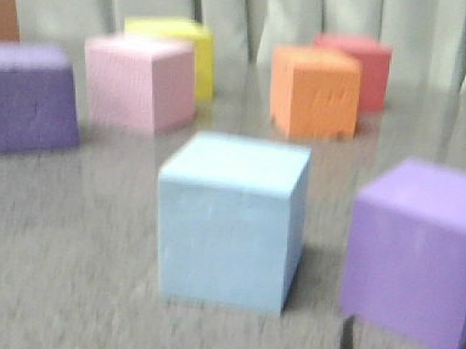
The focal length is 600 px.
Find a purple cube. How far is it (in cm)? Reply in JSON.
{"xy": [433, 225], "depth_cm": 24.5}
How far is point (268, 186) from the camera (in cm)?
25.7
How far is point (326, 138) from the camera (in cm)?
51.9
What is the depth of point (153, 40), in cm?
50.1
